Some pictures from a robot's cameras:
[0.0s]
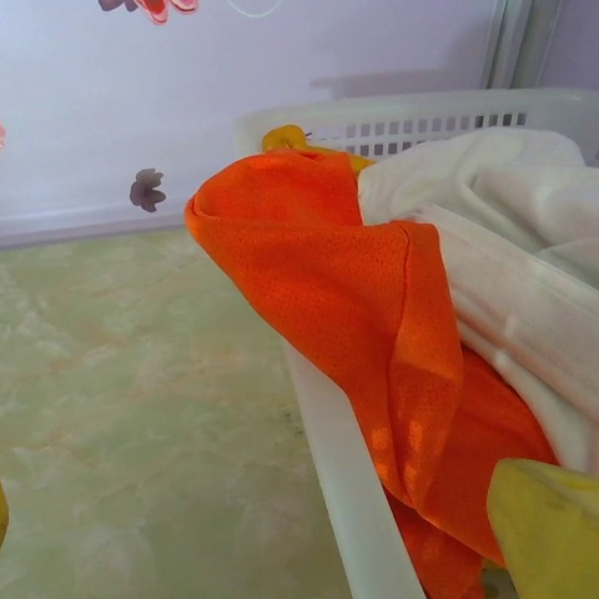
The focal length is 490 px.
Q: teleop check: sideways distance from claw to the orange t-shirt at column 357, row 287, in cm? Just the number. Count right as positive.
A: 3.0
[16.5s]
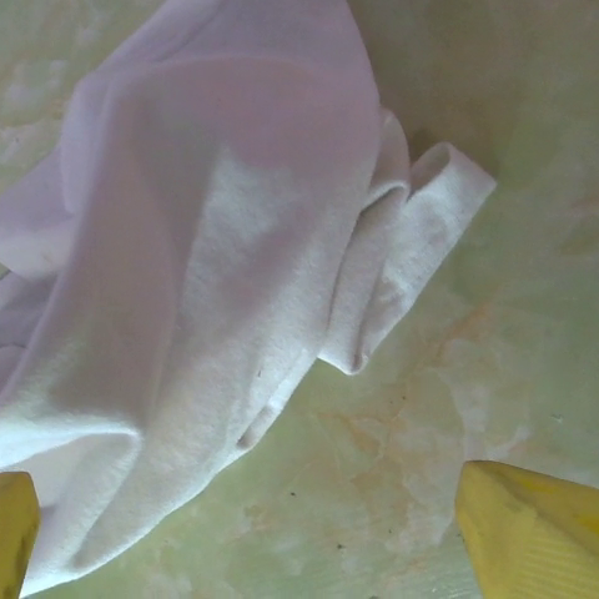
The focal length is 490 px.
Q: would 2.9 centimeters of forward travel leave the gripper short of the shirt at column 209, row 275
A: yes
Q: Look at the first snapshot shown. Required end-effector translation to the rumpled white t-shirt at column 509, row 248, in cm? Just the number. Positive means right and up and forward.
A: 10.4, 1.2, 10.9
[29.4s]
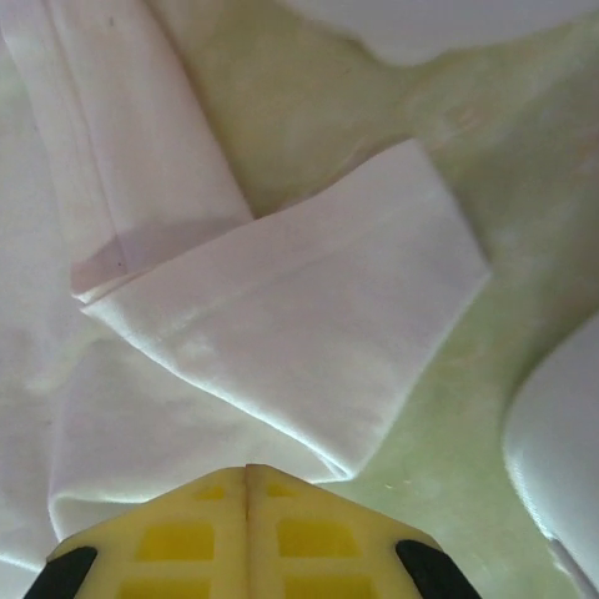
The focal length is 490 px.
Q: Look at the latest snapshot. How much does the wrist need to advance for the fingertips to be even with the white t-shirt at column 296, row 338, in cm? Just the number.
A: 8.0
